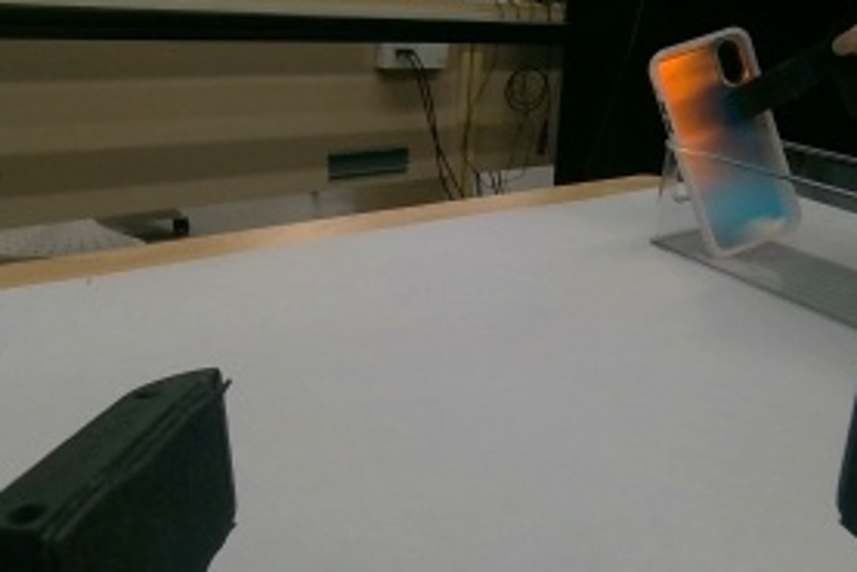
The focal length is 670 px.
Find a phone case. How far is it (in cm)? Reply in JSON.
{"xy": [728, 143], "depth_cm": 45.8}
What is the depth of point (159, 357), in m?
0.309
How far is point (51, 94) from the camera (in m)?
1.179
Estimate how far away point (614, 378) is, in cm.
31.9
